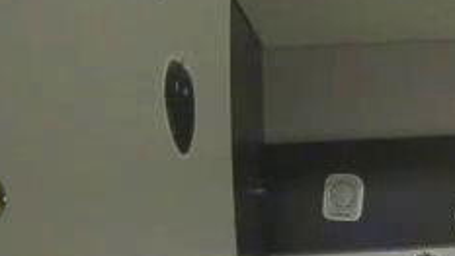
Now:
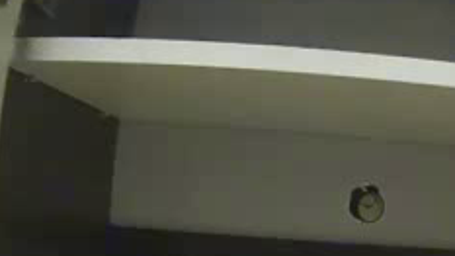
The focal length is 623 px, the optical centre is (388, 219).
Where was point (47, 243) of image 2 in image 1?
[233, 124]
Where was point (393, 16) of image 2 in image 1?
out of view
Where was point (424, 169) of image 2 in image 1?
out of view
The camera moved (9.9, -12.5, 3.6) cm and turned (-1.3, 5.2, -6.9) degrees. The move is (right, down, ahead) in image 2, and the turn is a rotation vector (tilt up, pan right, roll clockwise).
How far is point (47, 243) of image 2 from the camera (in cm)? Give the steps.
In image 1: (233, 124)
Lens distortion: too large to triangulate
Depth ≈ 40.1 cm
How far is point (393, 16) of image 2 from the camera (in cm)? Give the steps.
In image 1: out of view, so can't triangulate
Depth ≈ 59.5 cm
